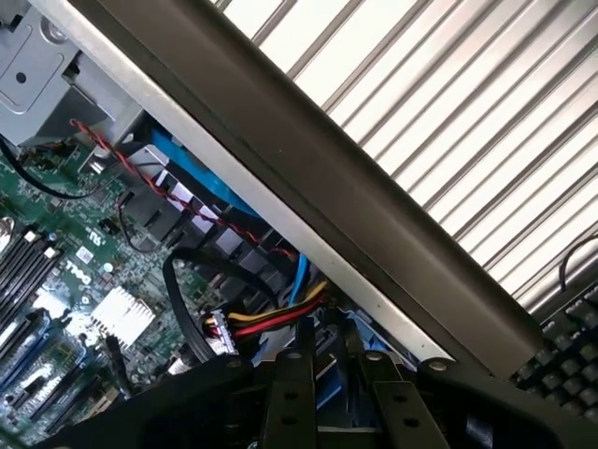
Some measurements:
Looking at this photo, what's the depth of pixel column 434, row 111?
309 millimetres
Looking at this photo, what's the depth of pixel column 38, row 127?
221 millimetres
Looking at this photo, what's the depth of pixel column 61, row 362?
352 millimetres
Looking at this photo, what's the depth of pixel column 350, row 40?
299 millimetres
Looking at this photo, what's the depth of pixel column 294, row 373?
98 millimetres
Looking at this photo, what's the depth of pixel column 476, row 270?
164 millimetres
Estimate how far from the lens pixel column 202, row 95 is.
144 millimetres
